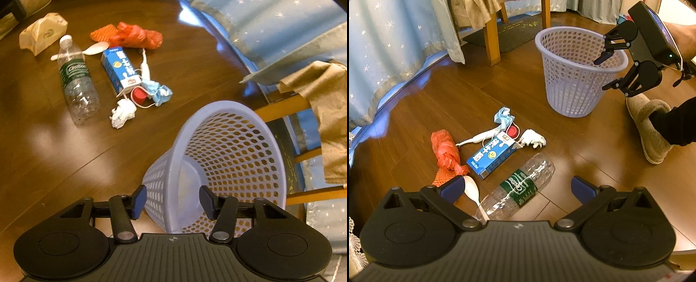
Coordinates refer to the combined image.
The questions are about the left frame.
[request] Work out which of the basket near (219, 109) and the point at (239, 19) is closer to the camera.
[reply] the basket near (219, 109)
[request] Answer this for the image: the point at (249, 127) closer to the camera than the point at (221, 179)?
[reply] yes
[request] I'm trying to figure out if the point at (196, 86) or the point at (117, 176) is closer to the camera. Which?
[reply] the point at (117, 176)
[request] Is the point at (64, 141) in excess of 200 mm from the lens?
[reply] yes
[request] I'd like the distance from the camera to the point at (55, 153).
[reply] 263 mm
